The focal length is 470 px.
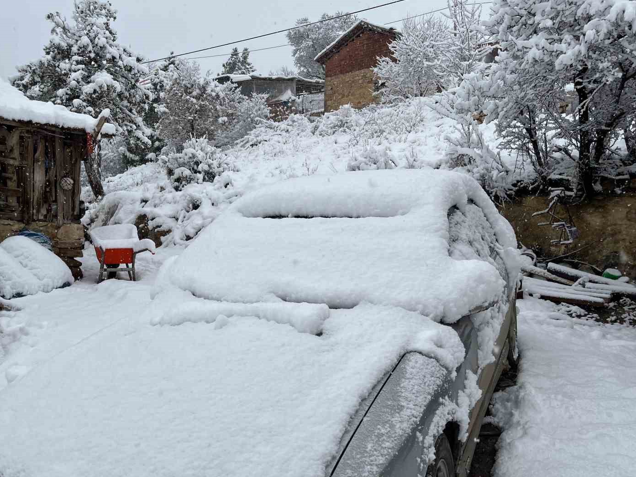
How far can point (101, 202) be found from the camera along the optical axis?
12626mm

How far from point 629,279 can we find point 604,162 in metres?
1.63

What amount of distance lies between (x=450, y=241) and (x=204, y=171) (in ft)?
34.3

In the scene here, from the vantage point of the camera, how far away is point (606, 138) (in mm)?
6396

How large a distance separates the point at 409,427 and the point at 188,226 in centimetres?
949

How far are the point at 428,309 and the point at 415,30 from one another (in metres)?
19.7

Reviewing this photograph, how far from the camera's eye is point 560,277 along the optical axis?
6.24 meters

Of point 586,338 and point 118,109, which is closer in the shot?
point 586,338

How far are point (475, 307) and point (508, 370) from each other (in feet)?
6.73

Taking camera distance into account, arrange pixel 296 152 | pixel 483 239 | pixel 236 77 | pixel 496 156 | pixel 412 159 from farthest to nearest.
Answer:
pixel 236 77
pixel 296 152
pixel 412 159
pixel 496 156
pixel 483 239

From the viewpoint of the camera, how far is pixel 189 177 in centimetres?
1229

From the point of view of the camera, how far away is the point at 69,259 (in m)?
8.84

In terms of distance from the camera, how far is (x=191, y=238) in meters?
10.6

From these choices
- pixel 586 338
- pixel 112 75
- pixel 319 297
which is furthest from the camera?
pixel 112 75

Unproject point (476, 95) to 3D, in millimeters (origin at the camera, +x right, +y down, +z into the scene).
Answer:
(2292, -2064, 6783)

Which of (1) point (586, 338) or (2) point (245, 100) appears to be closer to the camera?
(1) point (586, 338)

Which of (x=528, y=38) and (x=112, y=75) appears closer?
(x=528, y=38)

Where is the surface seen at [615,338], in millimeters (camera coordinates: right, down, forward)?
(2957, 993, 4698)

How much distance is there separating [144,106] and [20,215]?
924 cm

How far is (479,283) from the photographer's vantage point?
2.26m

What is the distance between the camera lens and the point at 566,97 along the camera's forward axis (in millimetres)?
6728

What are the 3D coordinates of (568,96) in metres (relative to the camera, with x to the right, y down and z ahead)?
(3.65, -2.07, 6.87)

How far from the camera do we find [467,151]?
7.38 m
